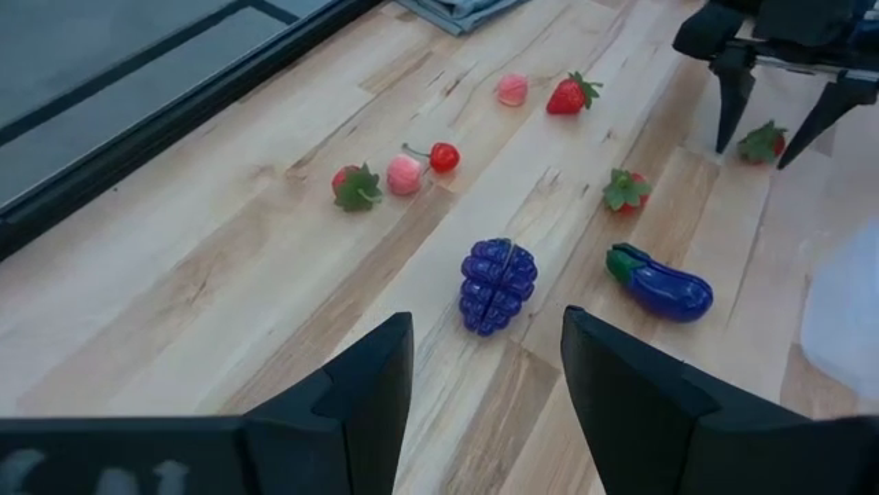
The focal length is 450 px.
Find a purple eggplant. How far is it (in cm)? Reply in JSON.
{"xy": [661, 286], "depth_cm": 30.3}
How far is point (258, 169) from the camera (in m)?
0.364
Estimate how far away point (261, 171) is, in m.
0.363
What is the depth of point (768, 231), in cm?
37.0
